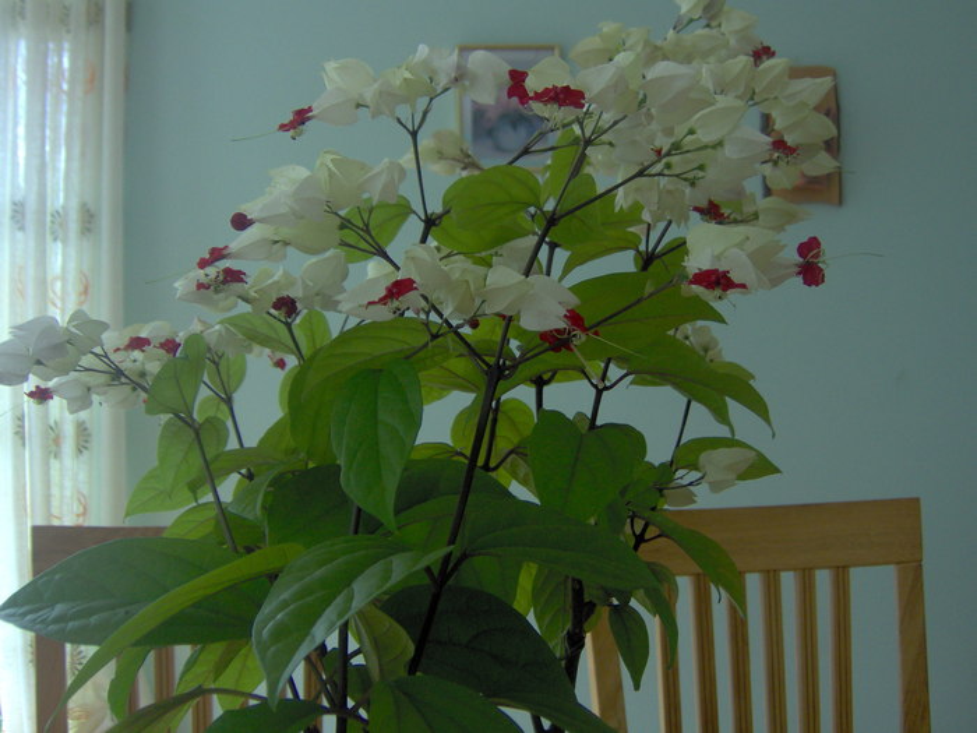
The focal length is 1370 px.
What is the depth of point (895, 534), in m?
1.489
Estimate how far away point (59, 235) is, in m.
2.260
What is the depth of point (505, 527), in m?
0.869
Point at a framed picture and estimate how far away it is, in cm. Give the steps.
Location: (832, 147)
Endpoints: (813, 203), (817, 66)
Size in the image = √((817 − 813)² + (203 − 66)²) = 137 px
True size ≈ 24.9 cm
Distance from the camera = focal length × true size / size in the image = 1370 × 24.9 / 137 = 249.0 cm
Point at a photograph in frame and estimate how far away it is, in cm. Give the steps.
Location: (504, 112)
Endpoints: (486, 166), (518, 46)
Size in the image = √((518 − 486)² + (166 − 46)²) = 124 px
True size ≈ 21.9 cm
Distance from the camera = focal length × true size / size in the image = 1370 × 21.9 / 124 = 242.0 cm
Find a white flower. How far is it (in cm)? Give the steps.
Location: (526, 298)
Endpoints: (485, 286), (571, 307)
Size in the image = √((571 − 485)² + (307 − 286)²) = 89 px
True size ≈ 5.5 cm
Distance from the camera = focal length × true size / size in the image = 1370 × 5.5 / 89 = 84.7 cm
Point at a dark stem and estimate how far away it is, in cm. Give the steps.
Location: (214, 489)
Endpoints: (191, 420), (235, 553)
Size in the image = √((235 − 191)² + (553 − 420)²) = 140 px
True size ≈ 9.6 cm
Distance from the camera = focal length × true size / size in the image = 1370 × 9.6 / 140 = 93.9 cm
